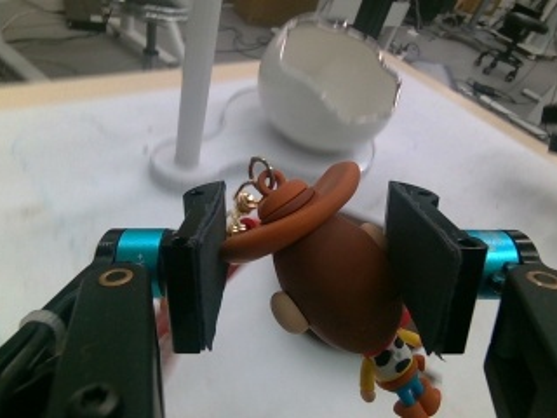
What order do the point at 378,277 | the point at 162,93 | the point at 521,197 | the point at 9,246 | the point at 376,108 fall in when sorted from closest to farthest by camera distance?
1. the point at 378,277
2. the point at 9,246
3. the point at 376,108
4. the point at 162,93
5. the point at 521,197

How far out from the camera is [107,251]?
0.083 m

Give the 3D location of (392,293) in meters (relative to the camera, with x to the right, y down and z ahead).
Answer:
(0.031, 0.023, 0.103)

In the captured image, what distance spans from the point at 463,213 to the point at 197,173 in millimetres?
276

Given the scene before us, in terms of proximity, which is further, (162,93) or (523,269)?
(162,93)

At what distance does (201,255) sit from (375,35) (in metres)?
1.592

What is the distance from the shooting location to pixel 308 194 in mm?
110

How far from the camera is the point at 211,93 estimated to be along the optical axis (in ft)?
1.379

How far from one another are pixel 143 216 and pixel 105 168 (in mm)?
62

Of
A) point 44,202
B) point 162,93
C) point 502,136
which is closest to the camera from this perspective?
point 44,202

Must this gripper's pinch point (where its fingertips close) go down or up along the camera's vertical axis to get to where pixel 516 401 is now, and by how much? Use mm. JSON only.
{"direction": "down", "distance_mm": 28}

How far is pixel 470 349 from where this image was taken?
10.62 inches

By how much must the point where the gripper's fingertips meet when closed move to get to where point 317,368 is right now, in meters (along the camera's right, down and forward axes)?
(0.016, 0.090, 0.116)

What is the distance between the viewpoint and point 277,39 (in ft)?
1.094

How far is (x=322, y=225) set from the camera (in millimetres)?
105

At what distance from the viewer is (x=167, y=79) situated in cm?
44.2

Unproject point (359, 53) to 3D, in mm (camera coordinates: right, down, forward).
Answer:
(82, -157, 381)

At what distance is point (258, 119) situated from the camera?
0.397 meters

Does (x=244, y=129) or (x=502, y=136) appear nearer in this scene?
(x=244, y=129)

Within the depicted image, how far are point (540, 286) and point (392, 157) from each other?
38.9 centimetres

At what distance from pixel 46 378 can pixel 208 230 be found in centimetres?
4.1

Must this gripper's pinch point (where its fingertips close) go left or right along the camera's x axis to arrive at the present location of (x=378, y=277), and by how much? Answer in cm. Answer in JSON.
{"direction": "right", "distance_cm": 1.9}

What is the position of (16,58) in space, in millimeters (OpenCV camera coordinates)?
(-1004, -578, 1423)

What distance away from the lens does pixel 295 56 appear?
1.201ft

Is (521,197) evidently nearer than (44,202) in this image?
No

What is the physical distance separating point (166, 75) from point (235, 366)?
1.168ft

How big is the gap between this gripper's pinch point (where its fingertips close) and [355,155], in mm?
301
